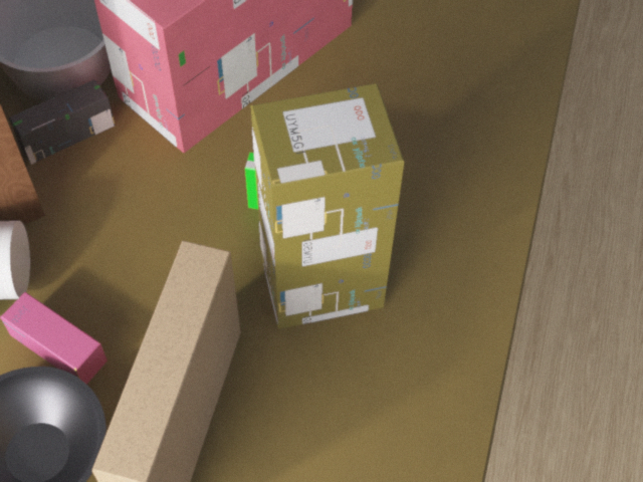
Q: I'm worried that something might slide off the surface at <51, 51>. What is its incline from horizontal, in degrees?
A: 0°.
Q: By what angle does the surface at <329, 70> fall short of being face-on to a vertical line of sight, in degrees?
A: 0°.
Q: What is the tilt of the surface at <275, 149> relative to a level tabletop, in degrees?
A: 0°.
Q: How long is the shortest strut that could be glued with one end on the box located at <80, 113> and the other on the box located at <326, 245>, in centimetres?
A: 17 cm.
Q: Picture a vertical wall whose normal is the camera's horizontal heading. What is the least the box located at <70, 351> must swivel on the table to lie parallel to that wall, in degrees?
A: 35°.
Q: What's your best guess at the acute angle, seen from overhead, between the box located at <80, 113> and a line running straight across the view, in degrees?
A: 32°.
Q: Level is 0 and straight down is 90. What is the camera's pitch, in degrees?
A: 59°.
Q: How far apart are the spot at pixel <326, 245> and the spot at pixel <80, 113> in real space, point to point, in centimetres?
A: 25 cm.
